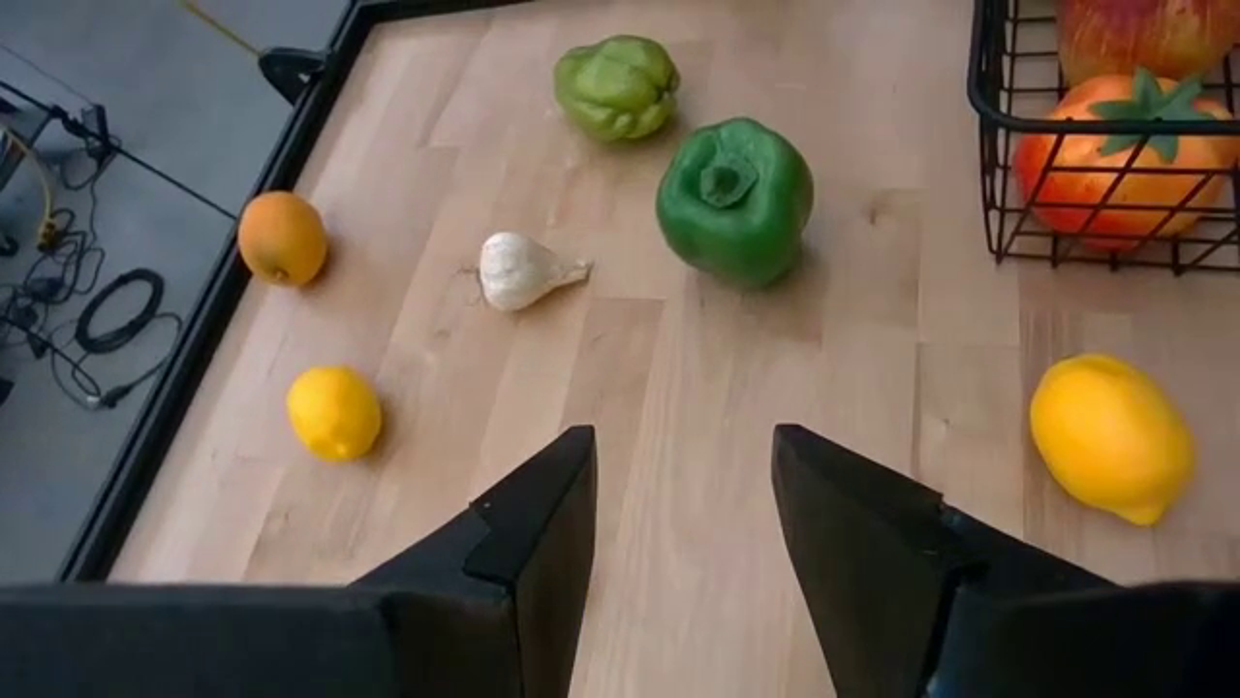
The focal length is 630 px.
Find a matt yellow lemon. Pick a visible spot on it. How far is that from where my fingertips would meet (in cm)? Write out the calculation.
Where the fingertips would meet: at (683, 465), depth ≈ 11.0 cm
Matt yellow lemon: at (1111, 437), depth ≈ 24.1 cm
Ahead = object depth − fingertip depth = 24.1 − 11.0 = 13.1 cm
Right of the fingertips ≈ 17.9 cm
Down from the fingertips ≈ 1.3 cm
Straight-line distance = √(ahead² + right² + down²) = √(13.1² + 17.9² + 1.3²) = 22.2 cm
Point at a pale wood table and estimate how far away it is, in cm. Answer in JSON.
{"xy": [659, 406], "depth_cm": 35.2}
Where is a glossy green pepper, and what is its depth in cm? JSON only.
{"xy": [733, 200], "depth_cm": 30.5}
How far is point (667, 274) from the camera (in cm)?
38.7
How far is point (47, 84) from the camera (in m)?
2.61
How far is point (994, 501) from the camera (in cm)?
28.4
